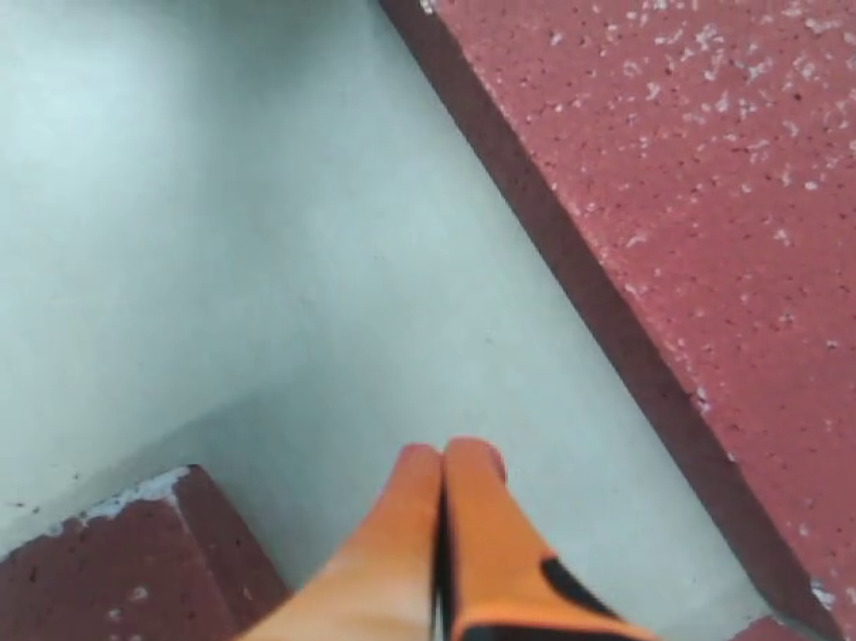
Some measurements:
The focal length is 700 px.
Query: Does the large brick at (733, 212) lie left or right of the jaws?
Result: Right, judging by the image.
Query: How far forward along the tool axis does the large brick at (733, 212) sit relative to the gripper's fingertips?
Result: 7.2 centimeters more.
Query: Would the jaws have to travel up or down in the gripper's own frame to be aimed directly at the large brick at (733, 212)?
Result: It's up.
